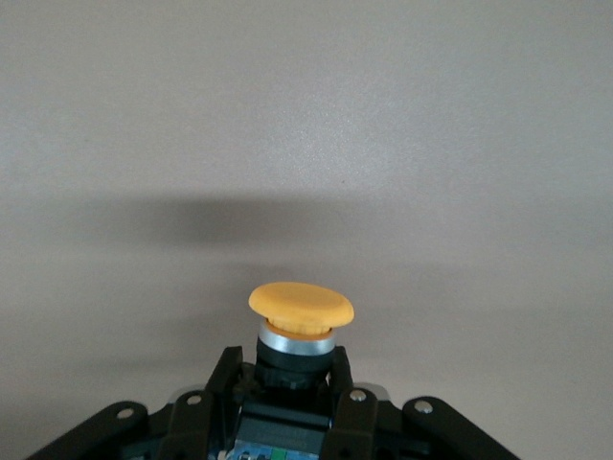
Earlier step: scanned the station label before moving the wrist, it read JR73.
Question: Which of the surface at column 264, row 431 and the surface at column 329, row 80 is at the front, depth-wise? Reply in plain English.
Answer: It's the surface at column 264, row 431.

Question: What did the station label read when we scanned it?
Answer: It read JR73

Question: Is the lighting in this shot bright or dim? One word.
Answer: Dim

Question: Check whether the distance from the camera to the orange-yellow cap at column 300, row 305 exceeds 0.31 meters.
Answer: no

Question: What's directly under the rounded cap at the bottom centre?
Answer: A silver metallic ring

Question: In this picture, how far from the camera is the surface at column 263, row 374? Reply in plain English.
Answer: About 0.138 meters from the camera.

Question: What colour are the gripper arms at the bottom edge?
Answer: The gripper arms are black.

